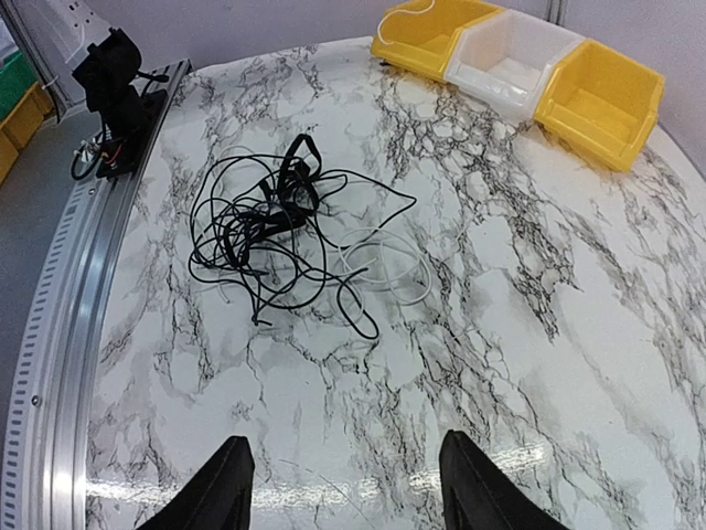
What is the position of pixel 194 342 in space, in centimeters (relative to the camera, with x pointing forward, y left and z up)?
(28.9, 12.1, -6.5)

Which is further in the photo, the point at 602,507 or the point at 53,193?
the point at 53,193

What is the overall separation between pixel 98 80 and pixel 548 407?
1.889ft

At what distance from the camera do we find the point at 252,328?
29.2 centimetres

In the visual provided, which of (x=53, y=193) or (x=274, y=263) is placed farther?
(x=53, y=193)

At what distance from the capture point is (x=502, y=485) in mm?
65

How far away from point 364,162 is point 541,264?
19.9 centimetres

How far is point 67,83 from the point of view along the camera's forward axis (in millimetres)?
574

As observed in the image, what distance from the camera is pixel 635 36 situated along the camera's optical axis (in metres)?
0.398

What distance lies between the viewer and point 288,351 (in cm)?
27.7

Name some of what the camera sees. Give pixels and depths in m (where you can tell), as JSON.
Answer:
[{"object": "thin white cord", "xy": [388, 263]}, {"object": "cables", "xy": [265, 226]}, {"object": "aluminium rail", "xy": [66, 309], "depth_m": 0.325}]

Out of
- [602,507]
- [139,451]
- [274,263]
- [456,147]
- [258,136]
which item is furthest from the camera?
[258,136]

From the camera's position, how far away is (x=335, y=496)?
0.707 feet

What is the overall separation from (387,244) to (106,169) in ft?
1.278

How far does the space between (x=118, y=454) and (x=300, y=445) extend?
152mm

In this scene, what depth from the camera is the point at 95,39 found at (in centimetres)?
34.7

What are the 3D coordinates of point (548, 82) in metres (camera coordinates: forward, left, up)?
(0.338, -0.221, 0.194)

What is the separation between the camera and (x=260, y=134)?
43.3 cm
